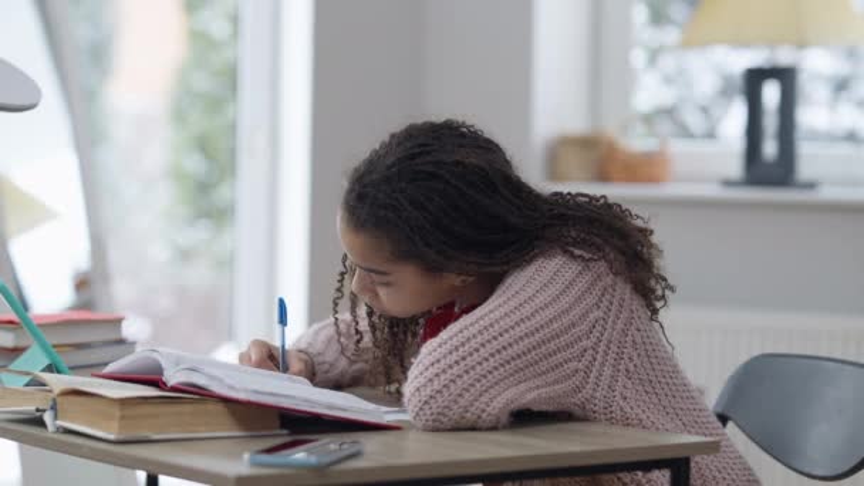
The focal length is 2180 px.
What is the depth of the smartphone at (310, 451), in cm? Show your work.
Edges: (245, 454), (361, 454)
Real size parallel to the image plane ≈ 13.7 cm
Size in the image = 361 - 245 = 116 px
Depth = focal length × real size / size in the image = 2180 × 13.7 / 116 = 257.5 cm
